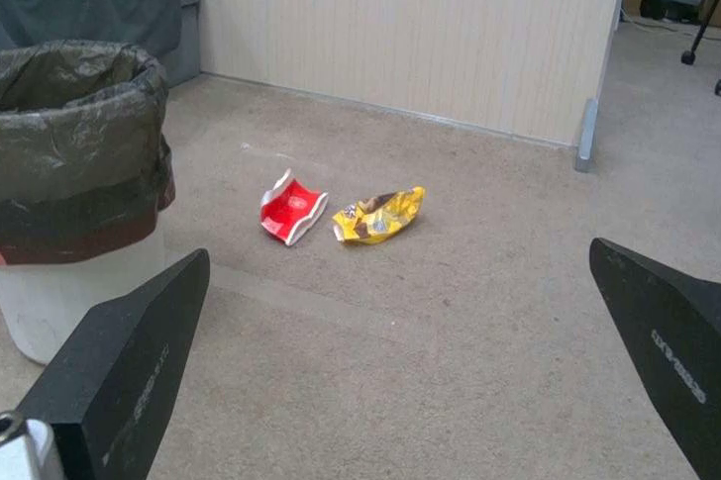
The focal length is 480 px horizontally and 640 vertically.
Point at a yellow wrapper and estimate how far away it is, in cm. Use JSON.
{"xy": [367, 222], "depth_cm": 93.0}
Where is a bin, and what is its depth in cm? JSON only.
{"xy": [48, 150], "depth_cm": 49.9}
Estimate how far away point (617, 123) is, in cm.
159.4
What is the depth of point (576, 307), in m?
0.82
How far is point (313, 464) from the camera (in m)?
0.56
